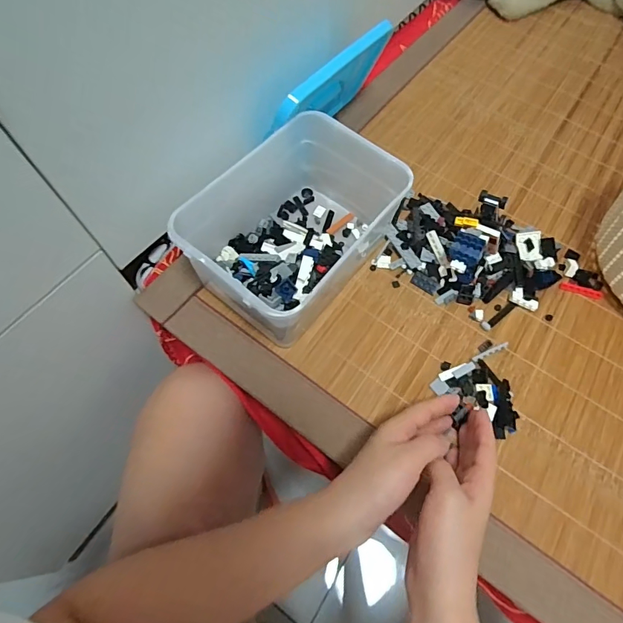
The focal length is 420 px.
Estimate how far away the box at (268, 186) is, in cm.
45.3
